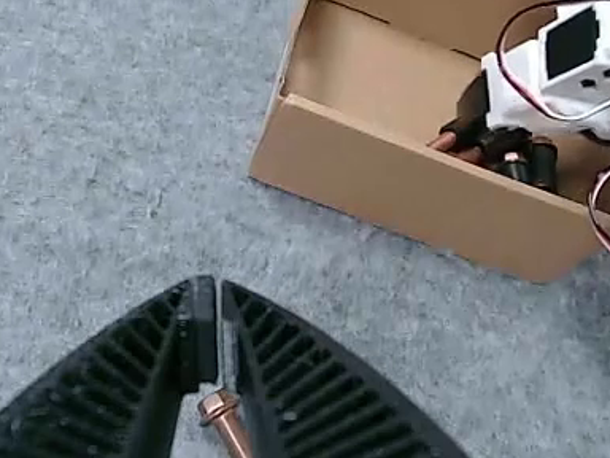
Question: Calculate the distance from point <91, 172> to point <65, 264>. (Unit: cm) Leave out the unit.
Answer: 5.3

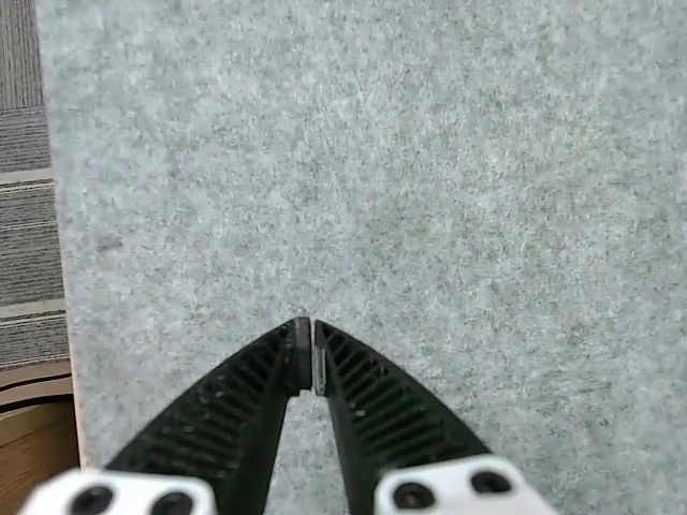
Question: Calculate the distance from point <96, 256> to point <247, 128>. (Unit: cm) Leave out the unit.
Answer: 7.9

